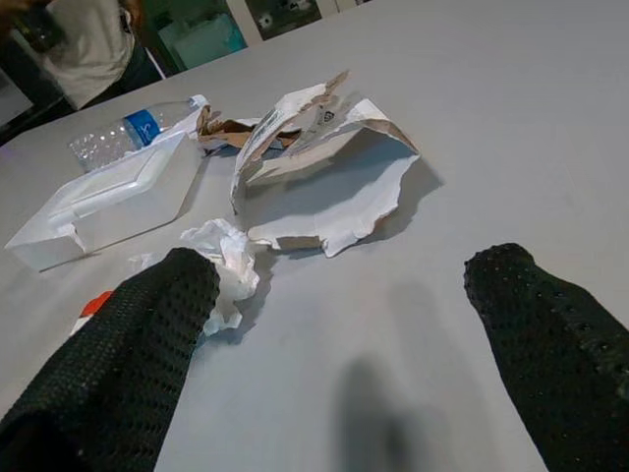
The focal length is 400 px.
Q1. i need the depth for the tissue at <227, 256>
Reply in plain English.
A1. Its depth is about 21.7 cm.

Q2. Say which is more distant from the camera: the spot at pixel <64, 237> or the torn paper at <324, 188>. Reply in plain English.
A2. The spot at pixel <64, 237>.

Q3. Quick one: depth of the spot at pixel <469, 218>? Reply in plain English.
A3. Maybe 19.7 cm.

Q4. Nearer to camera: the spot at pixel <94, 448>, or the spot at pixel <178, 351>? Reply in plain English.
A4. The spot at pixel <94, 448> is closer.

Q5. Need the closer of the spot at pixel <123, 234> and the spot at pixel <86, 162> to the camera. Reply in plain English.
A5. I'd say the spot at pixel <123, 234>.

